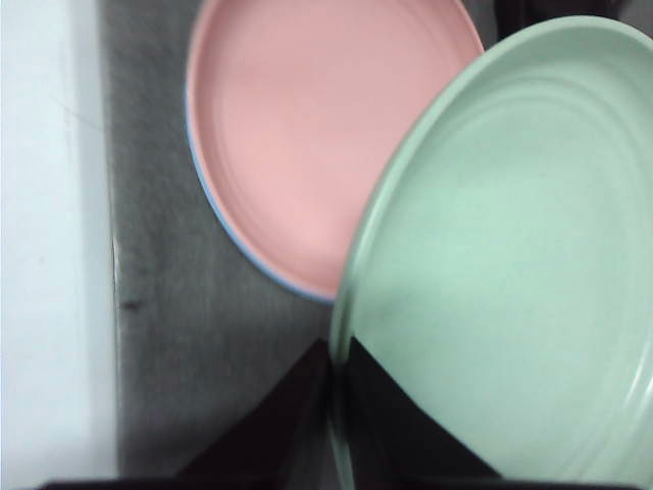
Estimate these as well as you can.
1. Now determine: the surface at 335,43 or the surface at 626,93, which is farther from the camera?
the surface at 335,43
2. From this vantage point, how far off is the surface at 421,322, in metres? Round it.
about 0.14 m
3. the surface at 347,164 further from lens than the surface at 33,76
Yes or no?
yes
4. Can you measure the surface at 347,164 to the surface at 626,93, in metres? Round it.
about 0.16 m
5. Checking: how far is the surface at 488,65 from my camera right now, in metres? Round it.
about 0.11 m
